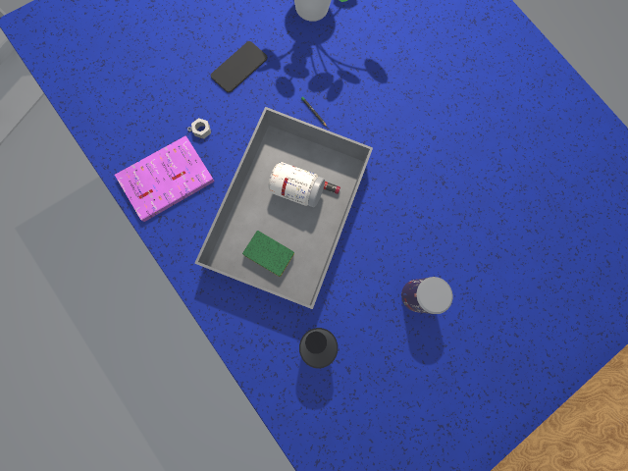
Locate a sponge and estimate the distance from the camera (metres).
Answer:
(268, 253), 0.771 metres

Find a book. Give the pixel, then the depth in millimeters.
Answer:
(164, 179), 799 millimeters

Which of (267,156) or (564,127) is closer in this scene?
(267,156)

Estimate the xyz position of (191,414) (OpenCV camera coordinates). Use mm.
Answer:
(-516, 757, 1466)

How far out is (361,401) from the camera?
2.471ft

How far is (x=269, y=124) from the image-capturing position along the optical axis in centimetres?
84.6

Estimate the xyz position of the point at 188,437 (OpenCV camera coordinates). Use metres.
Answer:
(-0.523, 0.843, 1.450)

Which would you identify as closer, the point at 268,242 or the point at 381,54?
the point at 268,242

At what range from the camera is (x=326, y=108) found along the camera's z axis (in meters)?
0.872

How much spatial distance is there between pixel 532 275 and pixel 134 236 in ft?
5.055

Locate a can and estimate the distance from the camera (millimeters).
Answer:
(427,295), 692 millimeters

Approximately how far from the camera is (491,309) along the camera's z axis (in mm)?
805

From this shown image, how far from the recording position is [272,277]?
78.7 cm

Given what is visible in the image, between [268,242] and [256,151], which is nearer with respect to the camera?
[268,242]

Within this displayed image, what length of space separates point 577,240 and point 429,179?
0.390 meters

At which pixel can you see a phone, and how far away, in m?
(238,67), 0.870 m

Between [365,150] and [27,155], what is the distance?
1688 millimetres

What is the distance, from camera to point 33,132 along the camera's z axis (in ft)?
5.399

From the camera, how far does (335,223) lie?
0.818 m

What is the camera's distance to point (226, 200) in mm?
744

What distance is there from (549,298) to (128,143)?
3.494 feet
